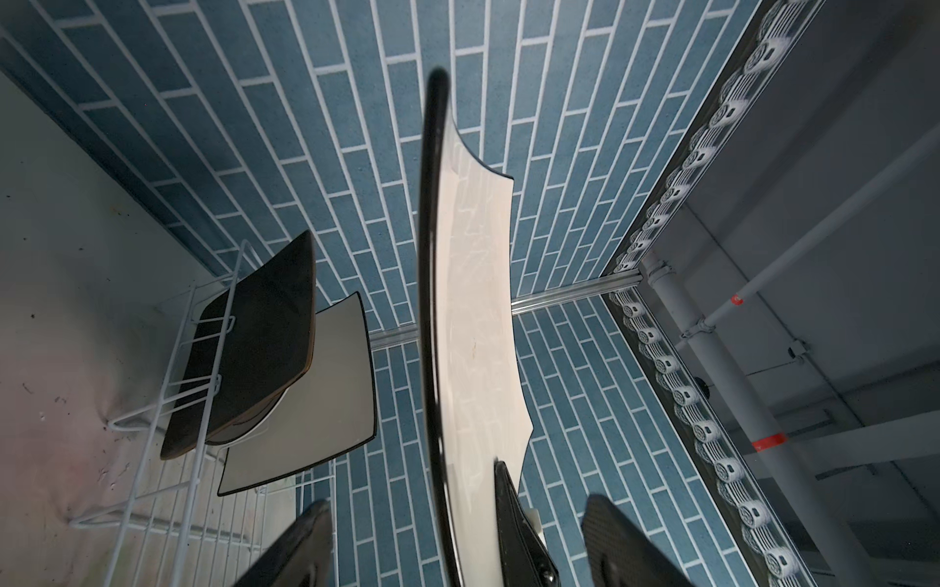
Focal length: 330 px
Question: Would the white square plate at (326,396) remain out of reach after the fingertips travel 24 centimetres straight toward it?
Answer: Yes

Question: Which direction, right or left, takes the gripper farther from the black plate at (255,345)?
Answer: right

